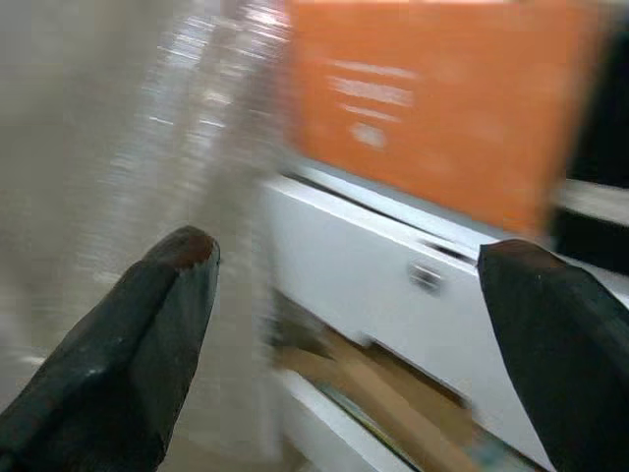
* **the point at (592,178) depth (from camera):** 216 millimeters
* **the point at (412,182) or the point at (321,301) in front:** The point at (412,182)
* **distance the point at (339,108) to the point at (321,301):** 188 millimeters
